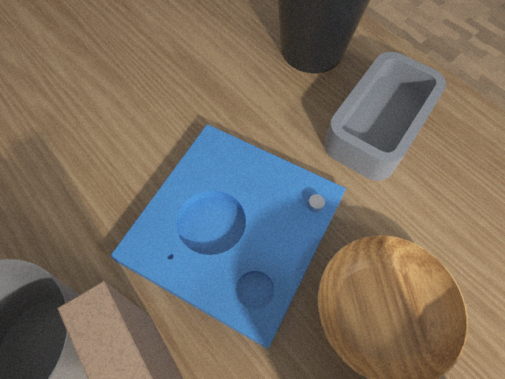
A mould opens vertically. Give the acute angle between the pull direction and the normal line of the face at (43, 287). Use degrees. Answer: 88 degrees.
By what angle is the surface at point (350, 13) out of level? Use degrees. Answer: 82 degrees.
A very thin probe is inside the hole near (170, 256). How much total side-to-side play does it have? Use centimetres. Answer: 0.5 centimetres.
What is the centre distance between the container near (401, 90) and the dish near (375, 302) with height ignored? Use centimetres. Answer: 17.2 centimetres.
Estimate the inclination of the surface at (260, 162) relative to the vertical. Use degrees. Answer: 90 degrees.
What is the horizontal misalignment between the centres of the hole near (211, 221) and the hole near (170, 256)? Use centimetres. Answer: 4.1 centimetres.
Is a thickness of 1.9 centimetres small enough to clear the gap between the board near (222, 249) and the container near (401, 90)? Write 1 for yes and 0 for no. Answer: 1
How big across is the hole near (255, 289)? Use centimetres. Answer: 2.8 centimetres.
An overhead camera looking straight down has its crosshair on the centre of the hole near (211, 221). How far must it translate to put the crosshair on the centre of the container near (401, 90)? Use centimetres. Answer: 18.4 centimetres.
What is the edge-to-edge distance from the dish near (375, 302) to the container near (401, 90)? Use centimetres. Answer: 6.1 centimetres.
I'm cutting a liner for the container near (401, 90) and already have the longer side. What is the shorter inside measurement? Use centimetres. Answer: 4.9 centimetres.
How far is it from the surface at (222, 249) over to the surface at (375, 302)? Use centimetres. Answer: 12.2 centimetres.
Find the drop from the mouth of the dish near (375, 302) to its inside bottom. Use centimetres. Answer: 2.5 centimetres.
